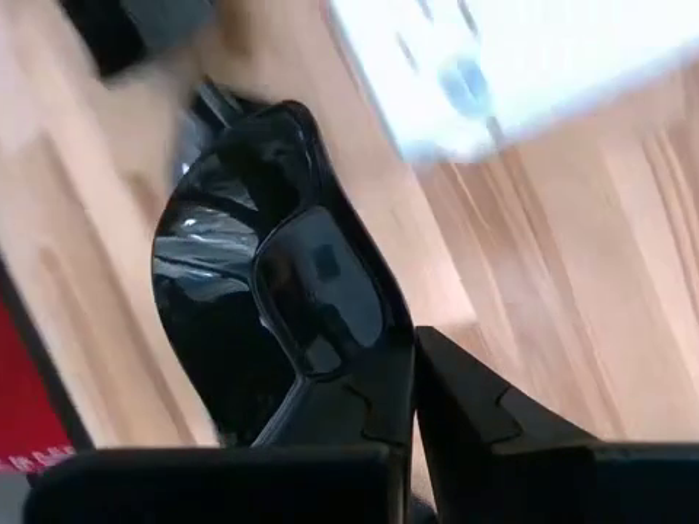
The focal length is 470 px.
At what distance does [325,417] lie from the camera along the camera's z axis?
0.064 metres

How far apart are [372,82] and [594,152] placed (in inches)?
4.68

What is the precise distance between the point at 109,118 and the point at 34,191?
0.292 feet

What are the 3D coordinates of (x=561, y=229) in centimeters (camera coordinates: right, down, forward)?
(10.7, -1.7, 23.3)

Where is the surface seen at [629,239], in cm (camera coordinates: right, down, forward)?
(13.7, -1.1, 22.3)

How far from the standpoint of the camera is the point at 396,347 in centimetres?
9.1

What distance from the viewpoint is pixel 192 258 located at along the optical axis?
13.7cm

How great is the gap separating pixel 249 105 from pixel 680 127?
223mm

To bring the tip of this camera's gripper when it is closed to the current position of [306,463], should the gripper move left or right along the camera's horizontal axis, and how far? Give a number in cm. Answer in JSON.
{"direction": "left", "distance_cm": 1.9}

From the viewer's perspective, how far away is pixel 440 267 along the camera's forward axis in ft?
0.842

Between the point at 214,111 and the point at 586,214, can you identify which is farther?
the point at 214,111

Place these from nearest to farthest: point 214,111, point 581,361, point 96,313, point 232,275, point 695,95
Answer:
point 232,275 → point 695,95 → point 581,361 → point 214,111 → point 96,313

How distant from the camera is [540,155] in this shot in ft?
0.755

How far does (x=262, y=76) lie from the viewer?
0.273 meters

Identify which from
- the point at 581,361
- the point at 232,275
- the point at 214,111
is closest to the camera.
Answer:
the point at 232,275

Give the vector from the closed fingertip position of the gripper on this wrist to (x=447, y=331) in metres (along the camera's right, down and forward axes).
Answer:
(0.040, 0.020, 0.153)

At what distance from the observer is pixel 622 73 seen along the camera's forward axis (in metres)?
0.212

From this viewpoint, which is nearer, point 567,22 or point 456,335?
point 567,22

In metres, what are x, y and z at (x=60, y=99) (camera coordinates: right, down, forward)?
(-0.194, -0.109, 0.324)

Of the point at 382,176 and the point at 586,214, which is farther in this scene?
the point at 382,176

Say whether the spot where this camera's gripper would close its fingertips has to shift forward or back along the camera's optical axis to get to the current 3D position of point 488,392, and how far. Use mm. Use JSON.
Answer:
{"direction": "back", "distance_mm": 39}

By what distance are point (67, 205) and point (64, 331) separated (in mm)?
95

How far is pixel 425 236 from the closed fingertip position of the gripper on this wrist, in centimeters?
15.4

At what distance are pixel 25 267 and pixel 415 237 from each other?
29.9 cm

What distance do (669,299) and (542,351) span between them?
0.216 feet

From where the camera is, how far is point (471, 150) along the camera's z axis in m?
0.241

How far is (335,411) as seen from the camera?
0.216 ft
